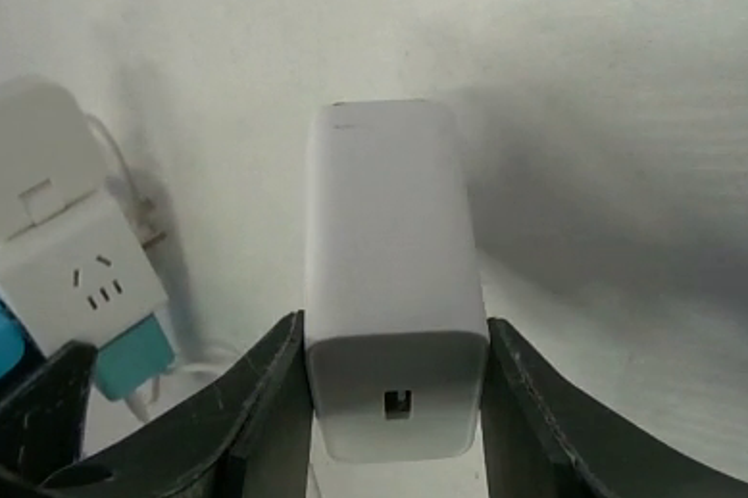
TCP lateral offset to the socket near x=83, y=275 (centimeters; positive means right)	-13
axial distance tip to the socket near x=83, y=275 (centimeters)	11
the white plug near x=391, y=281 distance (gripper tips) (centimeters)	2
